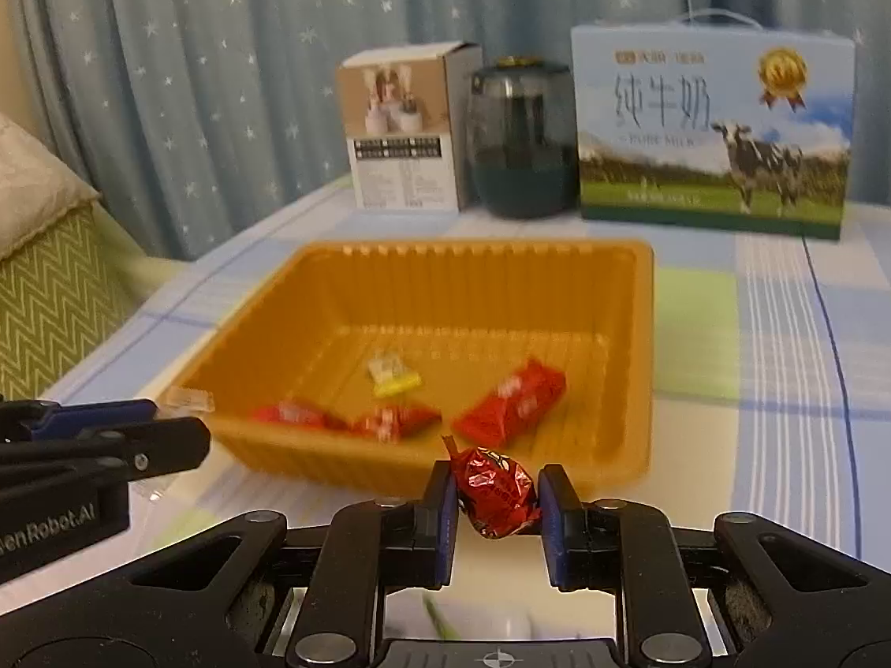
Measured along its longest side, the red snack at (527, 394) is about 6.4 cm.
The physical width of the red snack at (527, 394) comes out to 2.9 cm.
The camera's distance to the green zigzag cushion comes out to 90.4 cm.
